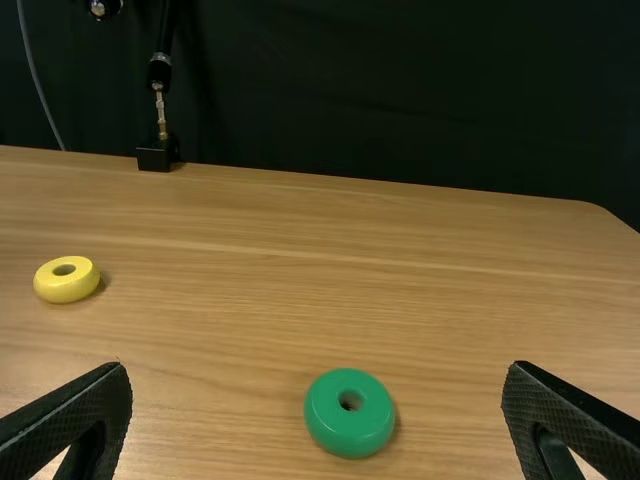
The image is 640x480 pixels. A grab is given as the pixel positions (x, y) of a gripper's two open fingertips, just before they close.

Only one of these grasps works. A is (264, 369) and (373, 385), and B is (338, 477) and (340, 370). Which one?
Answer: B

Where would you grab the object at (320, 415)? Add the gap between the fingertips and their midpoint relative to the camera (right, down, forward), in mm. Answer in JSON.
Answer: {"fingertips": [[289, 401], [407, 436]], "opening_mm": 78, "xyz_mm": [22, 115, 251]}

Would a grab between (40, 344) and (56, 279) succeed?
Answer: No

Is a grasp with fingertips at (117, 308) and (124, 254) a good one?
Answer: No

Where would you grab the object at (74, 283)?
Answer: [[21, 298], [113, 273]]

